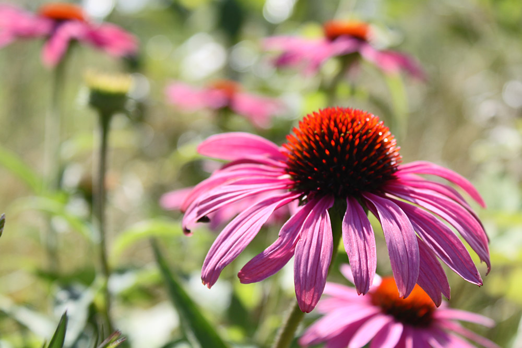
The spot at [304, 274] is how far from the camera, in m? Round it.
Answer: 0.20 m
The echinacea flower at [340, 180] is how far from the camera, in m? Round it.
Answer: 0.23 m
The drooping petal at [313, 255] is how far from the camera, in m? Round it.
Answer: 0.20 m
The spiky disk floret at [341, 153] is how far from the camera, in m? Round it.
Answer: 0.25 m
